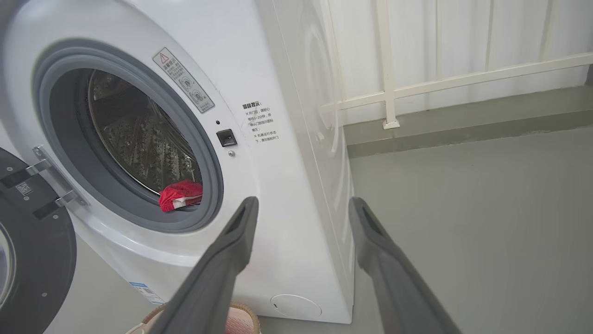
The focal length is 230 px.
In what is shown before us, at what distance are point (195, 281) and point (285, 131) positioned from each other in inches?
7.99

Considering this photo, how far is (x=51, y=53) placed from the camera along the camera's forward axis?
0.286m

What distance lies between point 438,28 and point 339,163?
71.2 cm

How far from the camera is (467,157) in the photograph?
2.728 ft

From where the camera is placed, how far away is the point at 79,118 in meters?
0.412

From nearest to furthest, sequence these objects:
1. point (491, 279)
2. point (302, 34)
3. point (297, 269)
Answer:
point (302, 34)
point (297, 269)
point (491, 279)

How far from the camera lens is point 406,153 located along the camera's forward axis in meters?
0.975

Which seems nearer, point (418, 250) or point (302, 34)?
point (302, 34)

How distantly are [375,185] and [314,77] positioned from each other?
23.74 inches

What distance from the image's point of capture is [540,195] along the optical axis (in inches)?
23.57

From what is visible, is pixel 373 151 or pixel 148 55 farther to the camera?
pixel 373 151

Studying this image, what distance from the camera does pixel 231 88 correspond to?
0.787ft

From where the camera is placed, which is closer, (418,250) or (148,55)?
(148,55)

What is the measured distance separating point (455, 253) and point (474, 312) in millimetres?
141

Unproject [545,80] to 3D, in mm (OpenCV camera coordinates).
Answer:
(1027, -352, 871)

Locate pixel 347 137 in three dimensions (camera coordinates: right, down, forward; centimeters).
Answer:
(24.1, -13.5, 106.6)

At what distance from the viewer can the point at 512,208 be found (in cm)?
59.7

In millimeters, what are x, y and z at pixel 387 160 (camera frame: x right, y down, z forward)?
(397, -26, 976)

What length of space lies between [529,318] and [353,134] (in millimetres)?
827

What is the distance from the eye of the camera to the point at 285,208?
31.5 centimetres

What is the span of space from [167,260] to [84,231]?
0.694 feet

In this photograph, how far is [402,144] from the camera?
0.970 meters

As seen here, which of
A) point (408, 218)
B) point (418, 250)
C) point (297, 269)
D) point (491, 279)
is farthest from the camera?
point (408, 218)
